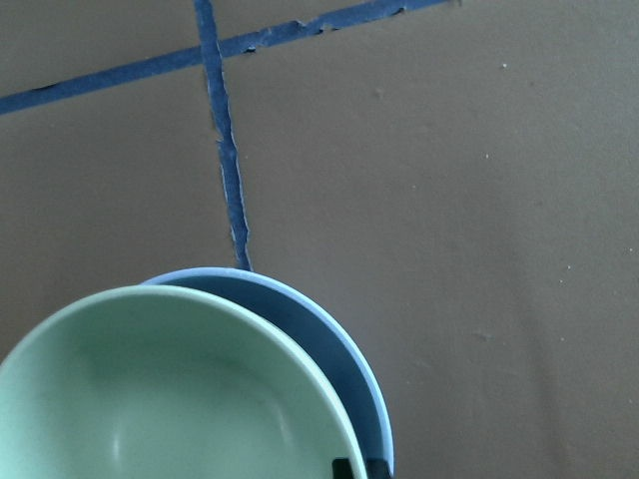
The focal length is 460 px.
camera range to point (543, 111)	0.215 m.
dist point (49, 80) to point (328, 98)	0.156 m.
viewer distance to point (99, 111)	0.250 m.
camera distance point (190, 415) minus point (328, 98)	-0.043 m.
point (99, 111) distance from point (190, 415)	0.168 m.
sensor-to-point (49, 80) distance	0.254 m.
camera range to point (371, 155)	0.226 m.
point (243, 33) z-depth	0.238 m.
